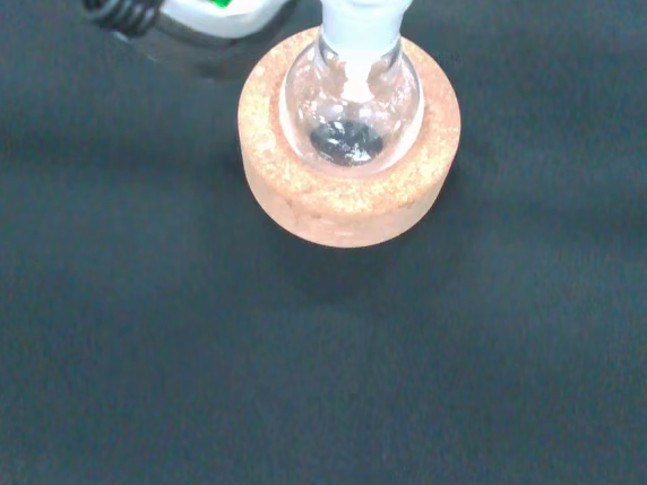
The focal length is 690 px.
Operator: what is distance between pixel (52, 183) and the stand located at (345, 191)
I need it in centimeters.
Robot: 11.0 cm
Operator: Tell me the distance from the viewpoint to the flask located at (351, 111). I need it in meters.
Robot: 0.223 m
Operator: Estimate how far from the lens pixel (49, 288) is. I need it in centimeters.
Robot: 24.0 cm
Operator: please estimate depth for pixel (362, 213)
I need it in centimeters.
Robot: 22.7 cm
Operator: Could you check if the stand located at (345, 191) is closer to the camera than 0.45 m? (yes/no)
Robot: Yes
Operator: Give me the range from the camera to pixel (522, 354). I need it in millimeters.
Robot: 239 mm
